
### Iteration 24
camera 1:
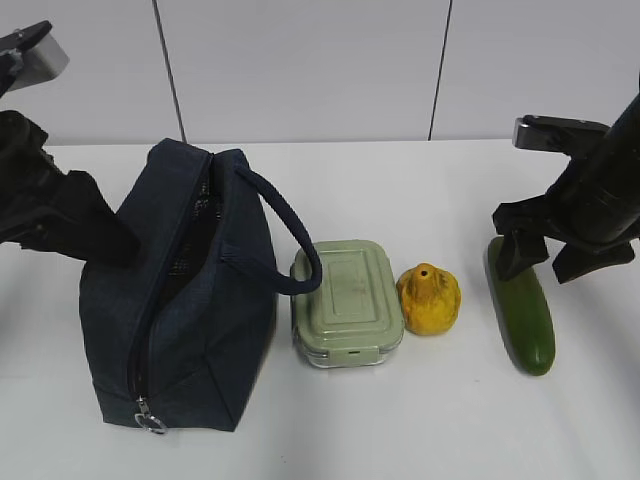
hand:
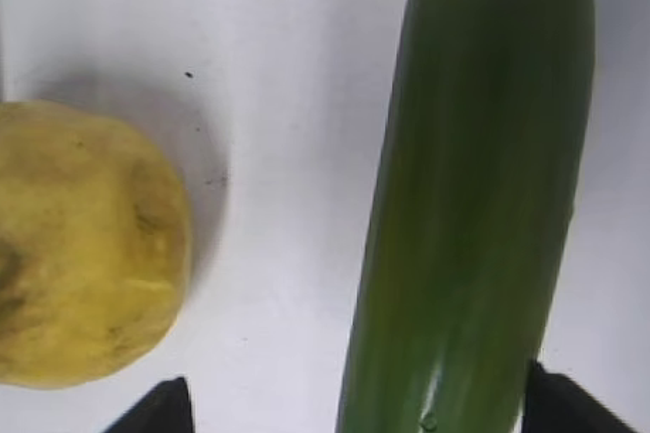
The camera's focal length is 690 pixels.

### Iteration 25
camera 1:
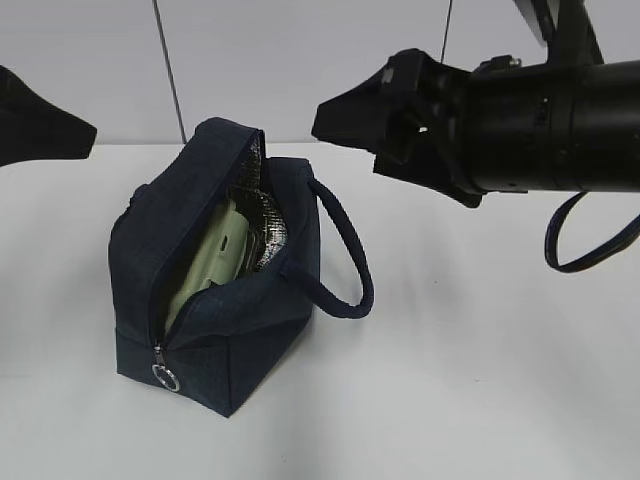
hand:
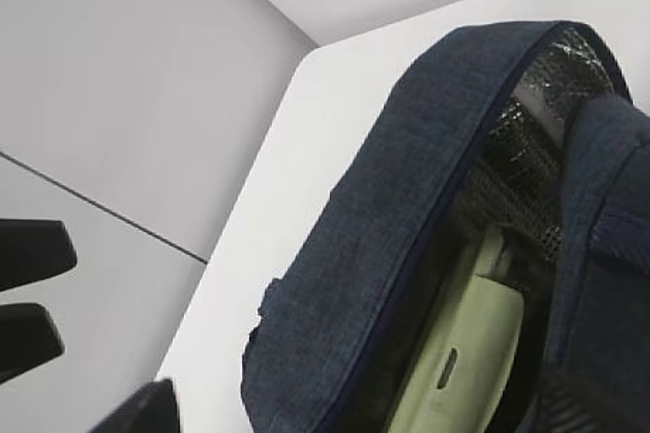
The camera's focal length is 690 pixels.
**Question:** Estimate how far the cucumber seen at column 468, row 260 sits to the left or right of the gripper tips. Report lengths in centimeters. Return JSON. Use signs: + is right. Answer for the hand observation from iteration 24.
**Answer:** {"right_cm": 2.6}

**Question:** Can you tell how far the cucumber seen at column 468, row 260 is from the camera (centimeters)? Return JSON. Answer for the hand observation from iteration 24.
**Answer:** {"answer_cm": 15.7}

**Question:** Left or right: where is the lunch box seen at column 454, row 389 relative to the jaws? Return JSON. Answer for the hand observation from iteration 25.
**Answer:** {"answer": "right"}

